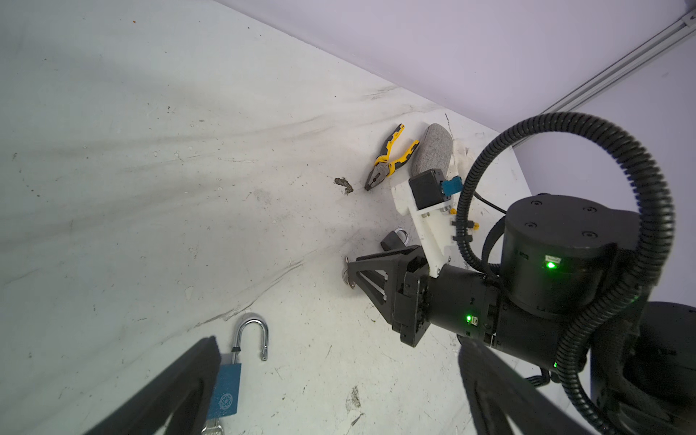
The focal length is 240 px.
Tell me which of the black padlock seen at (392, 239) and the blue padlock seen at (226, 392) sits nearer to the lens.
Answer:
The blue padlock.
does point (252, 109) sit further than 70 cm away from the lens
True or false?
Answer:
False.
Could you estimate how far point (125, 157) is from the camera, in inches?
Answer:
Approx. 10 in.
